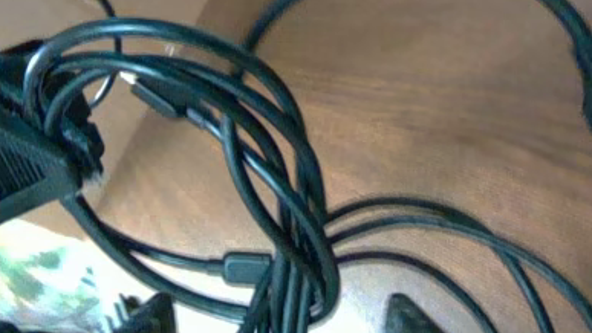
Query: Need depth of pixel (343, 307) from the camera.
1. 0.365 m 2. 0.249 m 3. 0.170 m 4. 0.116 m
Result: 1. 0.365 m
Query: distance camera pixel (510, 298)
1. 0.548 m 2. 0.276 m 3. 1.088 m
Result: 2. 0.276 m
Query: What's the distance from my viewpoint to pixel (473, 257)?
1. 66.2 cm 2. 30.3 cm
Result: 2. 30.3 cm
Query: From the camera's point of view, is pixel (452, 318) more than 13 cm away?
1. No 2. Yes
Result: 2. Yes
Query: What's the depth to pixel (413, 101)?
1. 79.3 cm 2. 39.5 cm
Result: 2. 39.5 cm
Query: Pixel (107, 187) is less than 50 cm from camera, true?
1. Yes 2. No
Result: 2. No
